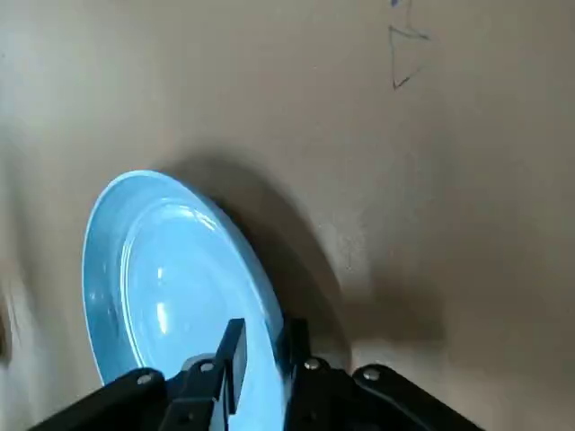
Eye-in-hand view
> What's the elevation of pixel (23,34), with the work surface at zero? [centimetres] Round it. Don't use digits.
Zero centimetres
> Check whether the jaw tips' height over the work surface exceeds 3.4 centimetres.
Nope
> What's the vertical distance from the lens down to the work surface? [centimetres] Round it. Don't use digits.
Thirteen centimetres
